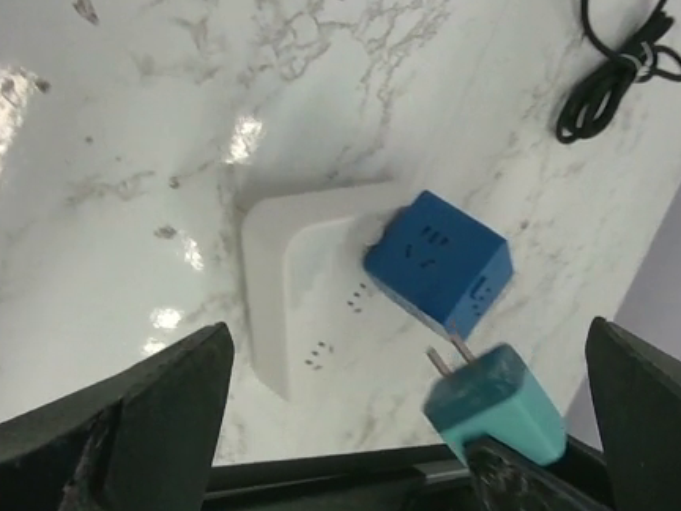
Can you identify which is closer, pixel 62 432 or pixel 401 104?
pixel 62 432

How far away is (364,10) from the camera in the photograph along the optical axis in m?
0.33

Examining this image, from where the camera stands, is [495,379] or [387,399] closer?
[495,379]

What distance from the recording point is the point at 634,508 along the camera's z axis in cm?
10.9

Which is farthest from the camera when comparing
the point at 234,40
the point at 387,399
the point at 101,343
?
the point at 387,399

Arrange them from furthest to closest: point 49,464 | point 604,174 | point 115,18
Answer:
point 604,174
point 115,18
point 49,464

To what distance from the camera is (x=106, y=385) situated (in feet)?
0.35

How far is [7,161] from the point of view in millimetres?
253

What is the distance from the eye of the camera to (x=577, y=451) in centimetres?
24.6

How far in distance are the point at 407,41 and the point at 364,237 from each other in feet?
0.40

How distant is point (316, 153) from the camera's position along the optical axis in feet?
1.16

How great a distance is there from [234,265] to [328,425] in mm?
177

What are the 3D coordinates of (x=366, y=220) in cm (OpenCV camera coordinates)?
(1.5, -1.9, 33.6)

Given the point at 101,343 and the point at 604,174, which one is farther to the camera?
the point at 604,174

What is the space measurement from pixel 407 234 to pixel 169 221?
0.411 feet

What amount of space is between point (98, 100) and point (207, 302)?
12.2 cm

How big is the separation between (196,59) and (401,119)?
0.14m

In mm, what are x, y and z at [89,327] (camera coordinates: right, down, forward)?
(-117, 34, 305)

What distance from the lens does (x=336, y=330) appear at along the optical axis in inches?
14.61

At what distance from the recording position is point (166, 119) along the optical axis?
0.943 feet

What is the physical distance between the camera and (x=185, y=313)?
0.34 metres

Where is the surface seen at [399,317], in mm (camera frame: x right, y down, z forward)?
(46, 48, 471)

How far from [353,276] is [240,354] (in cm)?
8.5
